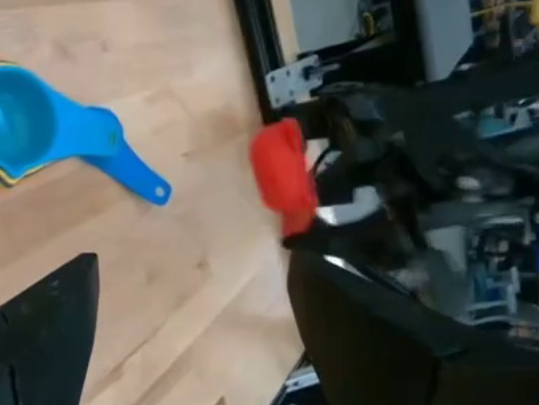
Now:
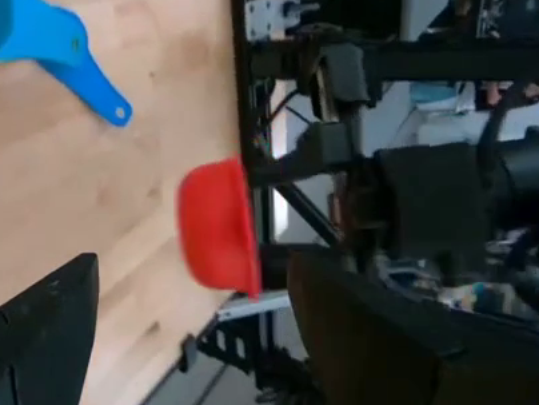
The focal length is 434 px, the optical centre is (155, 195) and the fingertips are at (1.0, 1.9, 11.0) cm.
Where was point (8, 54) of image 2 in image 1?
[55, 155]
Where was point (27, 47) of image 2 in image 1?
[70, 146]
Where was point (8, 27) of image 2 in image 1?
[53, 132]
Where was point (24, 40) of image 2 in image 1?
[68, 141]
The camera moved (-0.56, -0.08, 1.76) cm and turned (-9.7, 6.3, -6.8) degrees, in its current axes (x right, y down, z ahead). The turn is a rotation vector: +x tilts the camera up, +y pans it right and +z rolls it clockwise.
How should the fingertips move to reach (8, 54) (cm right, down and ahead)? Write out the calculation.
In image 1: (55, 155)
Lens distortion: small
With the camera's turn undone = (55, 155) rotated by (9.7, -6.3, 6.8) degrees = (9, 61)
Disparity in y = 61 − 54 = 7 px, too small to triangulate
Estimated depth ≈ 26.1 cm
Right of the camera = (x − centre x) × depth ÷ focal length = (8 − 155) × 26.1 ÷ 434 = -8.8 cm
Down from the camera = (y − centre y) × depth ÷ focal length = (54 − 195) × 26.1 ÷ 434 = -8.5 cm
Offset = (right, down, depth) − fingertips = (-8.8, -8.5, 26.1) − (1.0, 1.9, 11.0) = (-9.8, -10.4, 15.1) cm
Between the fingers? no
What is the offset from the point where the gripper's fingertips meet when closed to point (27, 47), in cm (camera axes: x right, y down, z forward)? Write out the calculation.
In image 1: (70, 146)
Lens distortion: small
With the camera's turn undone = (70, 146) rotated by (9.7, -6.3, 6.8) degrees = (26, 53)
Disparity in y = 53 − 47 = 6 px, too small to triangulate
Estimated depth ≈ 27.2 cm
Right of the camera = (x − centre x) × depth ÷ focal length = (27 − 155) × 27.2 ÷ 434 = -8.0 cm
Down from the camera = (y − centre y) × depth ÷ focal length = (47 − 195) × 27.2 ÷ 434 = -9.3 cm
Offset = (right, down, depth) − fingertips = (-8.0, -9.3, 27.2) − (1.0, 1.9, 11.0) = (-9.0, -11.2, 16.2) cm
Between the fingers? no
